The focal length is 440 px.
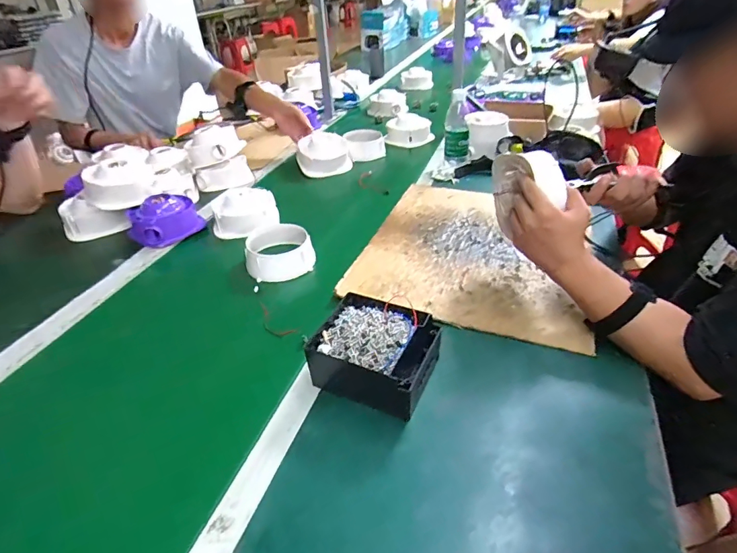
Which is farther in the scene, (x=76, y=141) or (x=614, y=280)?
(x=76, y=141)

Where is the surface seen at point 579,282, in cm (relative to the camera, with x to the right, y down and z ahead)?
(29.2, 0.8, 60.4)

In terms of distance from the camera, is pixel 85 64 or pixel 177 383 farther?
pixel 85 64

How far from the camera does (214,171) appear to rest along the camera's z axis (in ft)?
3.68

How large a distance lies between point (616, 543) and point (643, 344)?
26.6 cm

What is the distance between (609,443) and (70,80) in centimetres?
159.4

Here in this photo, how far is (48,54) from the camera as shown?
48.61 inches

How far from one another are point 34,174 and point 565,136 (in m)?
1.20

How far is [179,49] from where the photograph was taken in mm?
1365

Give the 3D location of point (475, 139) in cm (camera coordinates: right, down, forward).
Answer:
(29.6, -37.7, 120.0)

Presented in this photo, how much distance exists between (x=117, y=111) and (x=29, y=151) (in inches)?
22.88

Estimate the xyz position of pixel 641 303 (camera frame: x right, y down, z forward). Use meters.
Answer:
(0.367, 0.036, 0.584)

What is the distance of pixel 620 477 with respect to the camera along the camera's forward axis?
0.47 metres

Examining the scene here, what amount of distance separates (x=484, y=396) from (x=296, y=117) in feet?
3.10

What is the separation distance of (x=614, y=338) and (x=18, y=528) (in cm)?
84.9

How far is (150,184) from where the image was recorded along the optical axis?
0.93 meters

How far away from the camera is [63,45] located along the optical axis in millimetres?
1243

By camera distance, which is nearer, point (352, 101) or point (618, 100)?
point (352, 101)

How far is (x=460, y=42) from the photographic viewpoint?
1.33 meters

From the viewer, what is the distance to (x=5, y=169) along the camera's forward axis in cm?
88.5

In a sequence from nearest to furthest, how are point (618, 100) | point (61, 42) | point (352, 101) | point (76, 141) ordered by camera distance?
1. point (61, 42)
2. point (76, 141)
3. point (352, 101)
4. point (618, 100)

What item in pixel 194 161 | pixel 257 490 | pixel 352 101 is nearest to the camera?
pixel 257 490

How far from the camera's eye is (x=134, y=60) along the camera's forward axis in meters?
1.34
